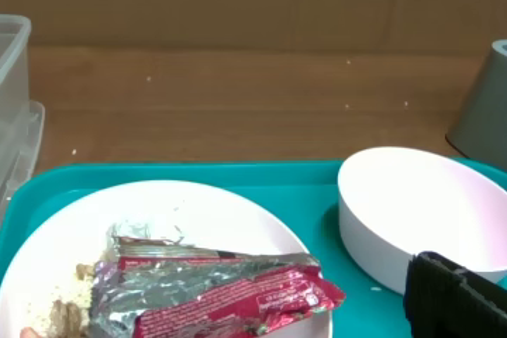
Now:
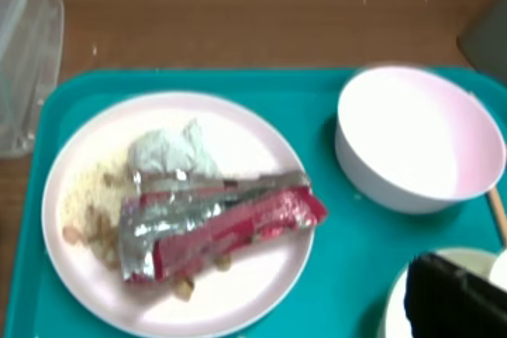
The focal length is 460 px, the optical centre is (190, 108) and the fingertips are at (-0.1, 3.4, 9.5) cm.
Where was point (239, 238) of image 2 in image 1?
[241, 326]
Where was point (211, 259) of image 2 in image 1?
out of view
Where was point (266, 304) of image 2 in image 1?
out of view
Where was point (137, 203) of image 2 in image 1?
[114, 268]
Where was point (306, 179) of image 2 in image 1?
[314, 261]
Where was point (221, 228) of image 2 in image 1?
[219, 306]
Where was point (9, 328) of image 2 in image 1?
out of view
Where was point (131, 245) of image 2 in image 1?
[105, 333]
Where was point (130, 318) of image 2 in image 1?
out of view
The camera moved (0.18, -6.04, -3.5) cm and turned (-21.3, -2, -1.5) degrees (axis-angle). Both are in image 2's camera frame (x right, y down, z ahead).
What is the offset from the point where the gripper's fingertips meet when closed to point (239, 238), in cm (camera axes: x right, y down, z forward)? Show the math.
Same point in image 1: (241, 326)
Lens distortion: small
Corrected for the turn = (241, 326) rotated by (21.3, 2, 1.5) degrees = (249, 142)
Parallax in y = 142 - 238 = -96 px
Pixels from centre = 142 - 108 = 34 px
Depth = (focal length · move down - pixels from centre · move ahead) / parallax = (460 · (-6.04) - 34 · (-3.5)) / (-96) = (-2778.4 - (-119)) / (-96) = -2659.4 / (-96) = 27.7 cm
Right of the camera = (x - centre x) · depth / focal length = (239 - 190) · 27.7 / 460 = 3.0 cm
Down from the camera = (y - centre y) · depth / focal length = (238 - 108) · 27.7 / 460 = 7.8 cm
From the fingertips = (right, down, depth) - fingertips = (3.0, 7.8, 27.7) - (-0.1, 3.4, 9.5) = (3.1, 4.4, 18.2) cm
If I closed now, would that point be between the fingertips? no
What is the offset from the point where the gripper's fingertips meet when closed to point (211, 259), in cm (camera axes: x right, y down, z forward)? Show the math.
Same point in image 1: out of view, so can't triangulate
Depth by eye ≈ 27.3 cm
Right of the camera = (x - centre x) · depth / focal length = (211 - 190) · 27.3 / 460 = 1.2 cm
Down from the camera = (y - centre y) · depth / focal length = (259 - 108) · 27.3 / 460 = 9.0 cm
From the fingertips = (right, down, depth) - fingertips = (1.2, 9.0, 27.3) - (-0.1, 3.4, 9.5) = (1.3, 5.6, 17.8) cm
If I closed now, would that point be between the fingertips? no
